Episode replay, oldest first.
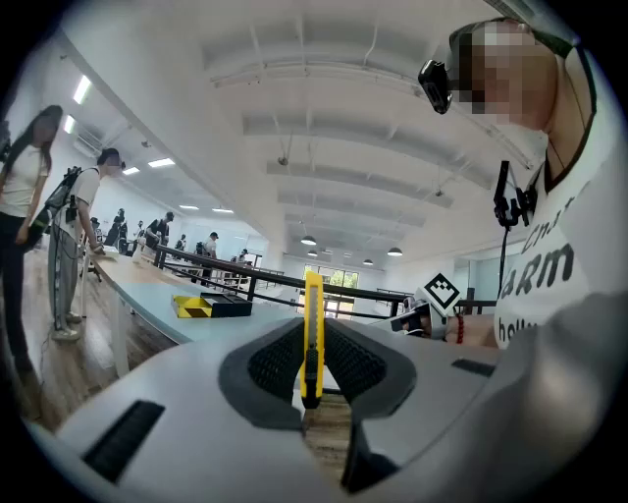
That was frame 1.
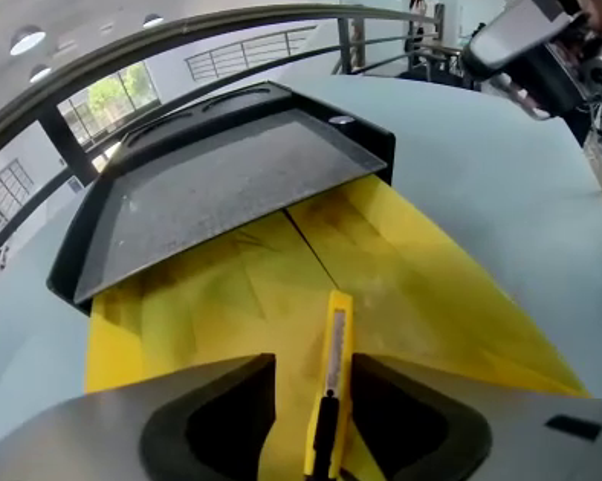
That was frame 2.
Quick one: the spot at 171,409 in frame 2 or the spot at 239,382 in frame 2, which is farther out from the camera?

The spot at 239,382 in frame 2.

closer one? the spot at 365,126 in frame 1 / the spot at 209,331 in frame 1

The spot at 209,331 in frame 1.

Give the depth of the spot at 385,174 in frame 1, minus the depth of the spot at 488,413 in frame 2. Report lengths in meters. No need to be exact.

3.3 meters.

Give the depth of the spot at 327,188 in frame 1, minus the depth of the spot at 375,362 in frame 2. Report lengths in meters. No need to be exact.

4.1 meters.

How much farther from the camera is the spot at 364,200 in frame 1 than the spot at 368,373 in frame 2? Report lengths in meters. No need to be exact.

4.4 meters.

